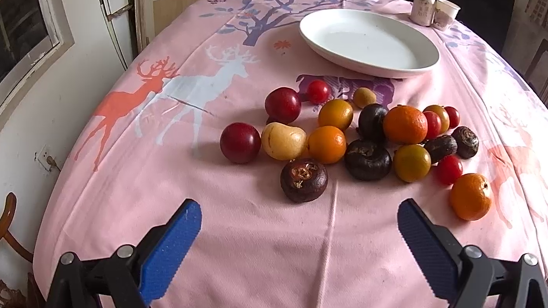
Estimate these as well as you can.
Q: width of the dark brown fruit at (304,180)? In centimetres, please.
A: Somewhere near 4.1 centimetres.
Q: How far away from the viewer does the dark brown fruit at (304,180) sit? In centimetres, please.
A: Roughly 19.5 centimetres.
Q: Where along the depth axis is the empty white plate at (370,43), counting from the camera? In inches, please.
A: 16.1 inches, roughly.
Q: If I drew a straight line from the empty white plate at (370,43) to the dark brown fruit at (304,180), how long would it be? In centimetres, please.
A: roughly 32.6 centimetres
